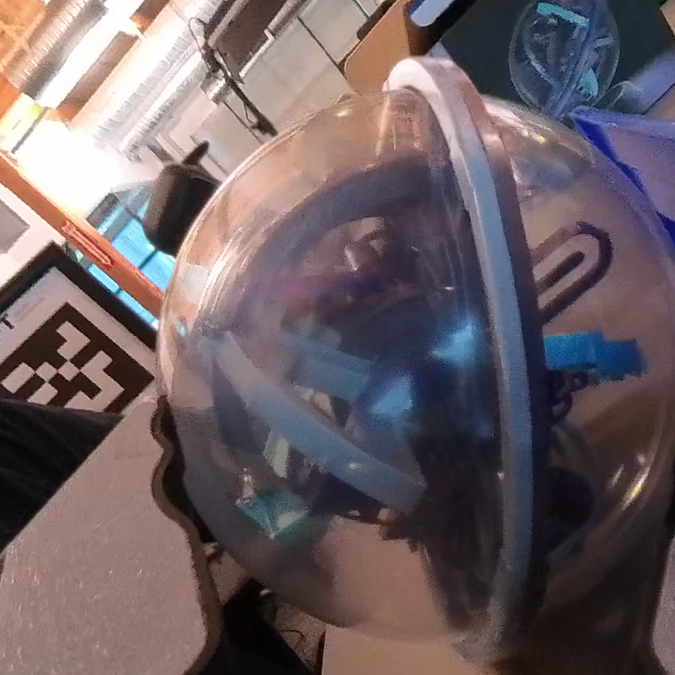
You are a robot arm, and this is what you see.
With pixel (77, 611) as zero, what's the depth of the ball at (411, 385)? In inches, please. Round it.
1

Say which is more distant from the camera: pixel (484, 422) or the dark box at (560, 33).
dark box at (560, 33)

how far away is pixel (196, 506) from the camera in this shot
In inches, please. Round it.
5

